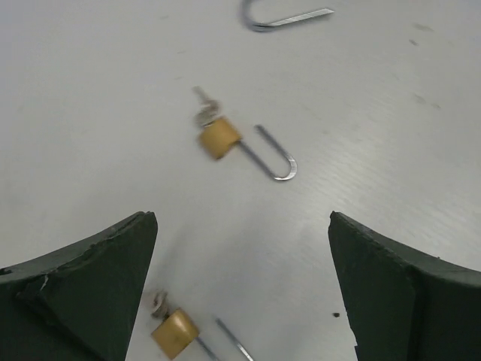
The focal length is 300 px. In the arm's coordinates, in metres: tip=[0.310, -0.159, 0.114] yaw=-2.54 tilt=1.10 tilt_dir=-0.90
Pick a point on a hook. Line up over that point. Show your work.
Hook: pixel (256, 26)
Spot straight below the gripper: (258, 230)
Error right in the image ≈ 0.000 m
Error up in the image ≈ 0.186 m
Image right, in the arm's axes = (cos(yaw), sin(yaw)) = (cos(-2.54), sin(-2.54)) = (-0.824, -0.566)
Image up, in the arm's axes = (-sin(yaw), cos(yaw)) = (0.566, -0.824)
Move = error right × image right + error up × image up = 0.000 × (-0.824, -0.566) + 0.186 × (0.566, -0.824) = (0.105, -0.153) m
New position = tip + move = (0.310, -0.159) + (0.105, -0.153) = (0.415, -0.312) m
Length of the move = √(0.105² + (-0.153)²) = 0.186 m
Lined up already (within 0.02 m)? 0.186 ≥ 0.02, so no
